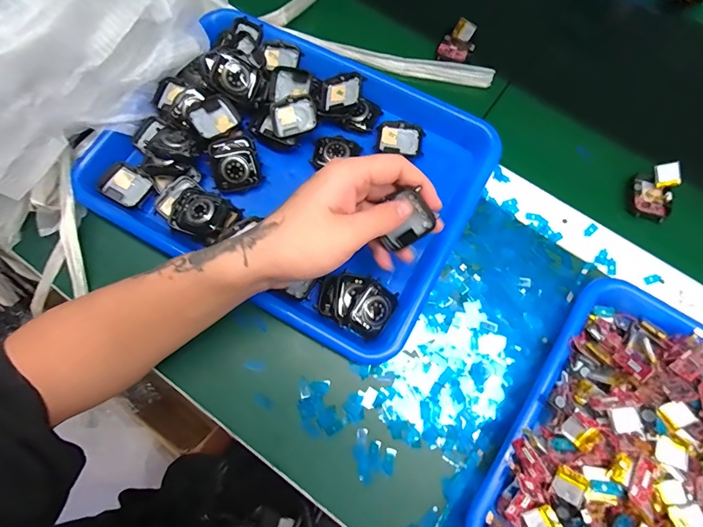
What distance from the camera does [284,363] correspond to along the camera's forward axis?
1.109ft

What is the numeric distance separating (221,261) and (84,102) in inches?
8.90

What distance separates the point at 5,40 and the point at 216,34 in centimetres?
18.4

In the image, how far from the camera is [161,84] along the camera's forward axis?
1.231 ft

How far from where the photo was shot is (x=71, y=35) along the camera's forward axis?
0.300m

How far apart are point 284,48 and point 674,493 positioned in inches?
19.07

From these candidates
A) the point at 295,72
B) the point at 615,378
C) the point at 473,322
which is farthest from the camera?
the point at 295,72

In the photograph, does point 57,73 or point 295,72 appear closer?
point 57,73

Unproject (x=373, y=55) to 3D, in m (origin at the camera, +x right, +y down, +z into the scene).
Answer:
(0.024, -0.227, 0.422)

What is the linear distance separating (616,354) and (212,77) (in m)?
0.417

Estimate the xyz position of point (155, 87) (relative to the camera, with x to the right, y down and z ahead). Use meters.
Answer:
(-0.191, -0.171, 0.377)

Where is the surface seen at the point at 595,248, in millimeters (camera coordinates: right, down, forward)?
(226, -14, 357)

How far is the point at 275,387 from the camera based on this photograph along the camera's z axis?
1.078 ft

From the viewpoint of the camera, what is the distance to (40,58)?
29.6 cm

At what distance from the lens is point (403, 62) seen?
1.379ft

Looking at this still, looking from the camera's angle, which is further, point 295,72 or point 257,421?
point 295,72

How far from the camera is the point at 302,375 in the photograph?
0.332 meters

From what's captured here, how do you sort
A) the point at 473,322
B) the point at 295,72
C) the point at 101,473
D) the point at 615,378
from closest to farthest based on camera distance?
the point at 615,378, the point at 473,322, the point at 295,72, the point at 101,473

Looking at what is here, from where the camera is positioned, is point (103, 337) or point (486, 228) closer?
point (103, 337)

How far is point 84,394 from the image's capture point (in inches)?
11.56

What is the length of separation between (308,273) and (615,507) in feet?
0.834

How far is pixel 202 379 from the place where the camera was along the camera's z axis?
1.074ft

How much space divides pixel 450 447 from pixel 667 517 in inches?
5.52
